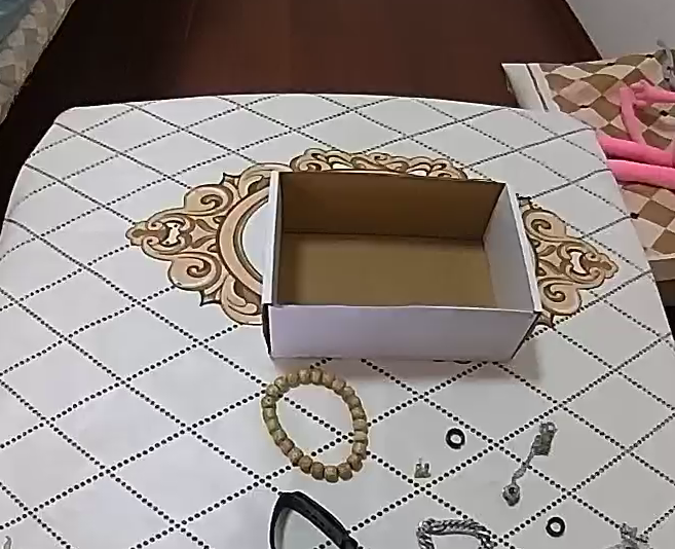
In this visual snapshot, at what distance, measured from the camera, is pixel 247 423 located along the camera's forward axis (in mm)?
414

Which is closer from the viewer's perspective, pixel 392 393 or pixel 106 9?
pixel 392 393

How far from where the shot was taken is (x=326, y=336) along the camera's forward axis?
41.9cm

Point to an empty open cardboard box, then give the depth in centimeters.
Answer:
[394, 260], 50.1 centimeters

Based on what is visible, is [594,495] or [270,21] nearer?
[594,495]

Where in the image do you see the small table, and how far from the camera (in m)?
(147, 445), 0.399 m

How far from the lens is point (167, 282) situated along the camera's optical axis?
480mm

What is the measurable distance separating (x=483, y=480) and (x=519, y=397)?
0.235 ft

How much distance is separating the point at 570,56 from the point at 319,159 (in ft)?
4.179

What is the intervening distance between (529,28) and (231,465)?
5.219 ft

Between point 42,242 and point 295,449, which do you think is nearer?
point 295,449

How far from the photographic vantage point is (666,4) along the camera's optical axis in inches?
42.90

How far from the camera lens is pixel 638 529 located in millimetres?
383

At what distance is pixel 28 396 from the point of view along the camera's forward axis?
415mm

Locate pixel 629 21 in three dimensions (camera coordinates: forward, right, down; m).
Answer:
(1.247, 0.647, -0.608)

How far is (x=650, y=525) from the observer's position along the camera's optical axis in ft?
1.264

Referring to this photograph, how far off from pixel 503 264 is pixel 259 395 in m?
0.205

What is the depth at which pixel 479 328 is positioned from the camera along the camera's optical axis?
41.4 cm

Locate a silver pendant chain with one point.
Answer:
(537,448)

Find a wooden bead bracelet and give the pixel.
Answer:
(316,425)

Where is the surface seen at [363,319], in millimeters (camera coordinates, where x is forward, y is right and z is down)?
(400, 16, 28)
